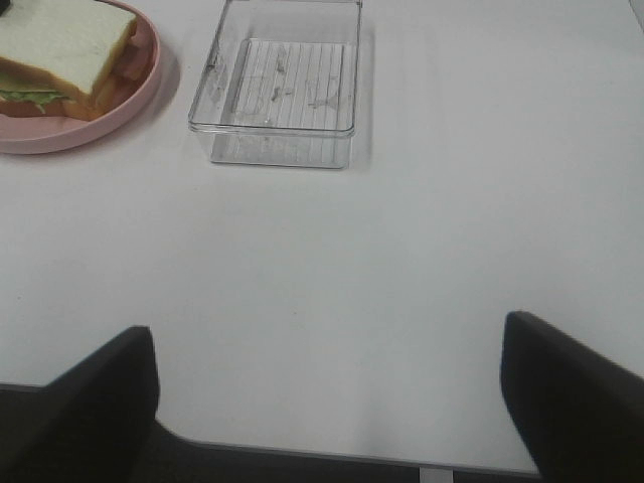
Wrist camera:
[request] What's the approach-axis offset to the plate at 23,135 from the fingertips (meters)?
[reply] 0.343 m
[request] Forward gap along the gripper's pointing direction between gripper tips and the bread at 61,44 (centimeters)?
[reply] 38.2 cm
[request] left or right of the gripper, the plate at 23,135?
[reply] Left
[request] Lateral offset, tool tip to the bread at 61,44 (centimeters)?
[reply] 22.4 cm to the left
